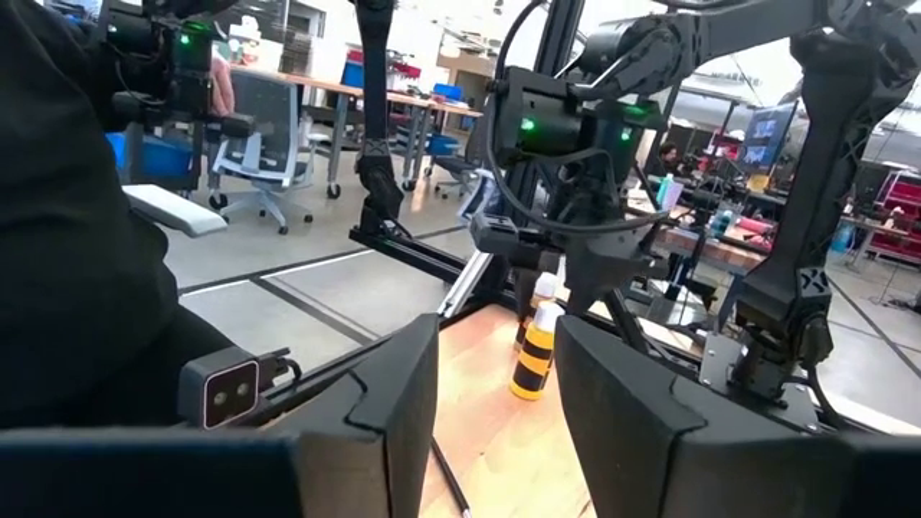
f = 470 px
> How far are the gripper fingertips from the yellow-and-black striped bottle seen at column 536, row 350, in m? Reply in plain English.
Straight-line range from the fingertips to the yellow-and-black striped bottle seen at column 536, row 350: 0.365 metres.
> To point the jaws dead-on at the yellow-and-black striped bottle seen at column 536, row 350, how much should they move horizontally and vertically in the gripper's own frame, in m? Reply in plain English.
The sideways and vertical offset from the gripper's axis to the yellow-and-black striped bottle seen at column 536, row 350 is 0.065 metres right and 0.194 metres down.
